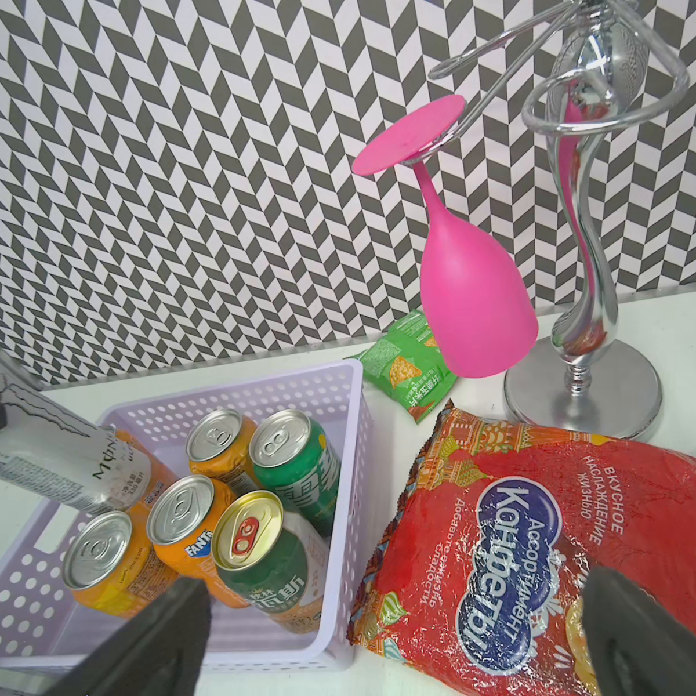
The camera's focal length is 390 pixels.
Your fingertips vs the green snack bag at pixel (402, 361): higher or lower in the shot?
Lower.

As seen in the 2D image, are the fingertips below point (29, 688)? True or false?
False.

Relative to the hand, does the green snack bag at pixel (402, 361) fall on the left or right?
right

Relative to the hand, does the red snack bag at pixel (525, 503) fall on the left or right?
right

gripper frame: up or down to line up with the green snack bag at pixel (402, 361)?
down

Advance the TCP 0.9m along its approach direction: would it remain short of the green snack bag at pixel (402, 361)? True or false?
False.

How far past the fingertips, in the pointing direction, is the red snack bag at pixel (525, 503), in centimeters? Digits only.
16.1

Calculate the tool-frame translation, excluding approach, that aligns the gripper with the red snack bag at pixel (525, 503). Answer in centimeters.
11.4 to the right, then 13.3 down

